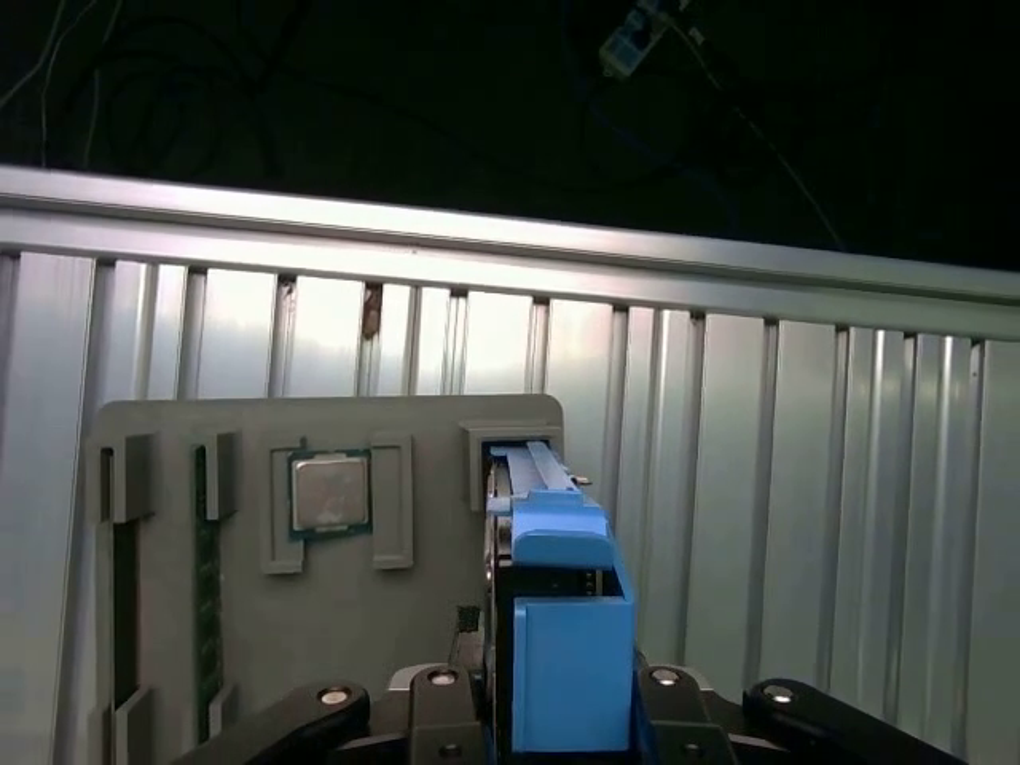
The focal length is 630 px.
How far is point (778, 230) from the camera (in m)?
1.202
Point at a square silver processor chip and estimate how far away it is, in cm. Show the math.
Position in the image: (327, 482)
Opposite edges: (292, 493), (367, 493)
Apparent size = 367 − 292 = 75 px
True size ≈ 3.2 cm
Distance from the camera = focal length × true size ÷ apparent size = 630 × 3.2 ÷ 75 = 26.9 cm
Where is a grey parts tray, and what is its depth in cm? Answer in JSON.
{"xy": [289, 542], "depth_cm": 27.4}
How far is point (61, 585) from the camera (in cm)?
27.6
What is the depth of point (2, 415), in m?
0.275
